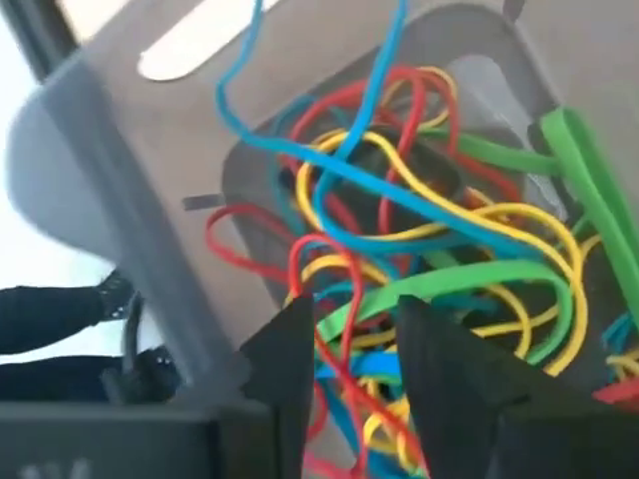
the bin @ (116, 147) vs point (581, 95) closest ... Point (581, 95)
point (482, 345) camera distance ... 7.4 cm
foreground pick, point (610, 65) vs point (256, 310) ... Point (610, 65)
